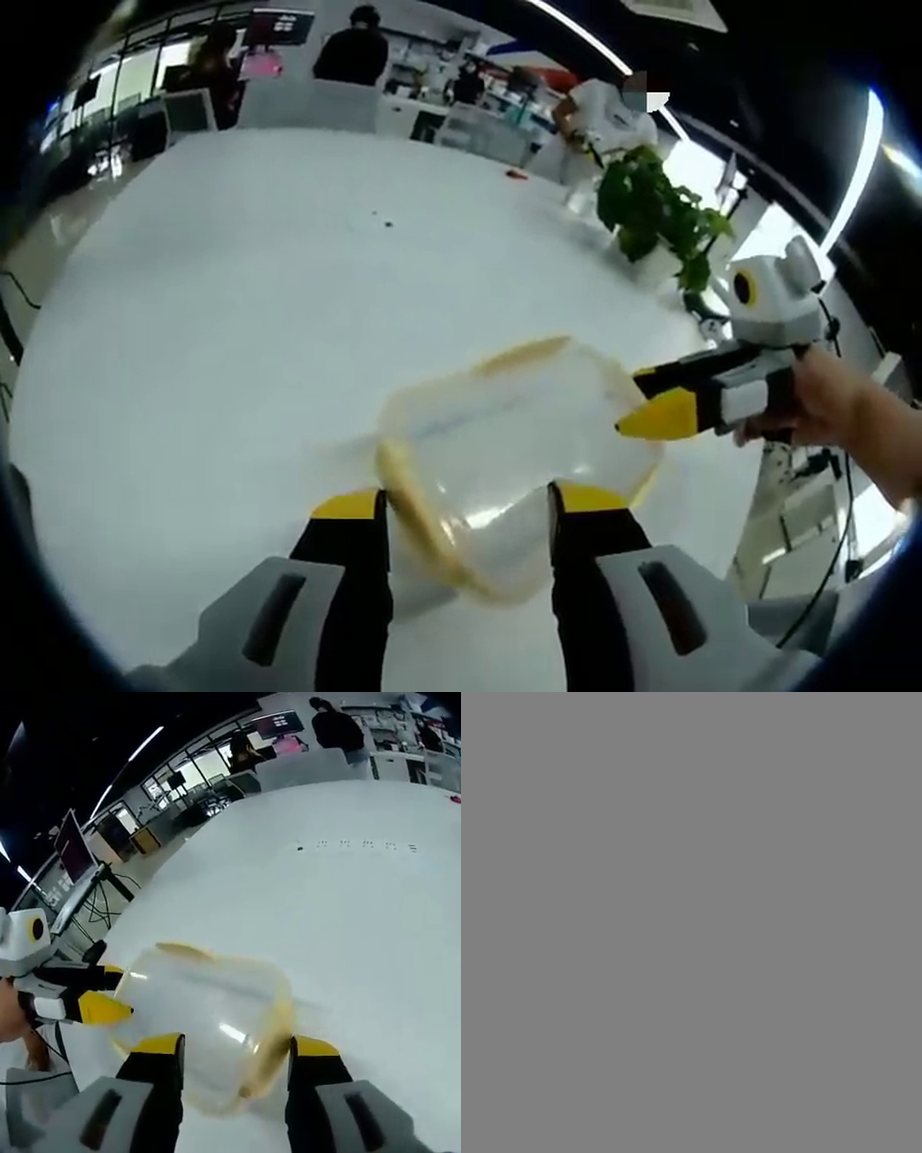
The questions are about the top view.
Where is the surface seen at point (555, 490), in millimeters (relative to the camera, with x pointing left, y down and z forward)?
(-31, 52, 99)

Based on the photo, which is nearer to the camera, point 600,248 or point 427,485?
point 427,485

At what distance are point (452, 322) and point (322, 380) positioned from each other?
13.2 centimetres

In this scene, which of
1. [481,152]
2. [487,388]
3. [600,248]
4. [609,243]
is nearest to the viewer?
[487,388]

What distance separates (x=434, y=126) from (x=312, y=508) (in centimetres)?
282.8

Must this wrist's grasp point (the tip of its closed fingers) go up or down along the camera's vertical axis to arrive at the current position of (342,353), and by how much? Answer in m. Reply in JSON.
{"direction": "up", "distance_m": 0.046}

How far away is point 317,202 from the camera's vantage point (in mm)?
340

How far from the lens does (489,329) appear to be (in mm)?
295

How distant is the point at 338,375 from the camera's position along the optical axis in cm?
20.1

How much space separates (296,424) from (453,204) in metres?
0.446

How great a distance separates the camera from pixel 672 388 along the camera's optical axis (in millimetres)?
202

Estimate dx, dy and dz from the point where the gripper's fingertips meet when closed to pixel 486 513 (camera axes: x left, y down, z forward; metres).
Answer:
(-0.014, 0.056, 0.051)

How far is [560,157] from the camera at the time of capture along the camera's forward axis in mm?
1215

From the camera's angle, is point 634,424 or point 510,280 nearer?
point 634,424

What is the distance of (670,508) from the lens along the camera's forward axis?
0.228 metres

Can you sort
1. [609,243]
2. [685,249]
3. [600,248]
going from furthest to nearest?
[609,243], [600,248], [685,249]

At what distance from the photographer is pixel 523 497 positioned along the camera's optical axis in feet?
0.631

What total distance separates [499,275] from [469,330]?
0.390ft

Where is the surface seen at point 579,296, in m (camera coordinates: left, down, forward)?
(-0.165, -0.076, 0.429)

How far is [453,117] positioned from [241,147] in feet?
7.359

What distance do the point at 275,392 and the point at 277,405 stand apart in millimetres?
10

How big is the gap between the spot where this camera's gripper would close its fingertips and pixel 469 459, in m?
0.078

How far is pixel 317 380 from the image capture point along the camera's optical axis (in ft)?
0.627

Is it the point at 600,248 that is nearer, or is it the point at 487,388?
the point at 487,388

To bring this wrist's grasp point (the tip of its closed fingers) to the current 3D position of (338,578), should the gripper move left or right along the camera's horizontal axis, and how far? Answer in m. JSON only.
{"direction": "left", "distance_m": 0.028}

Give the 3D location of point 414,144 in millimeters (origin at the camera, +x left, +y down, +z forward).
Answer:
(152, -582, 731)

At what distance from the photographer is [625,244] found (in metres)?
0.606
